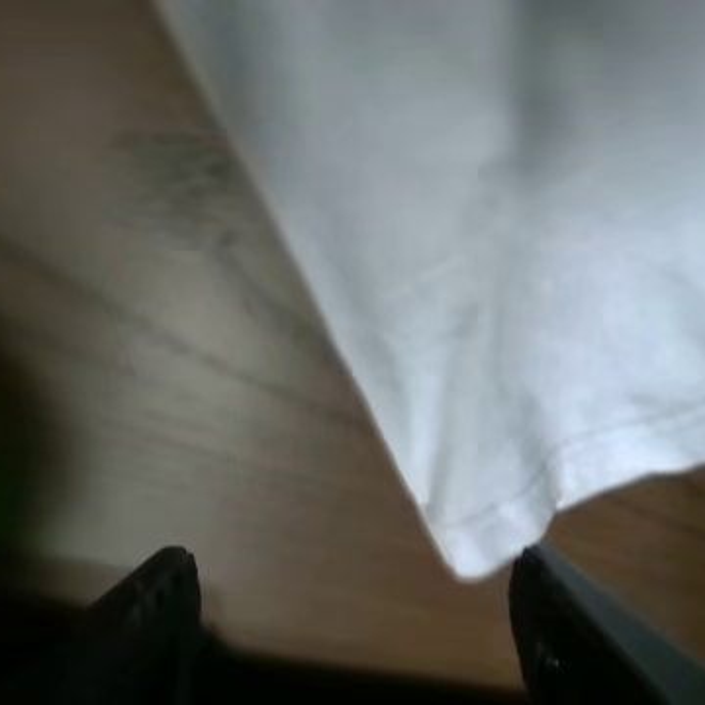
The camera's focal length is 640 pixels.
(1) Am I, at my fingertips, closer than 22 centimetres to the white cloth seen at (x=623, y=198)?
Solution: Yes
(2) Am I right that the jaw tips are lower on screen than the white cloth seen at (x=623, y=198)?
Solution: Yes
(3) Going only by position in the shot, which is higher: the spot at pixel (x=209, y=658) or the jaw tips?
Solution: The jaw tips
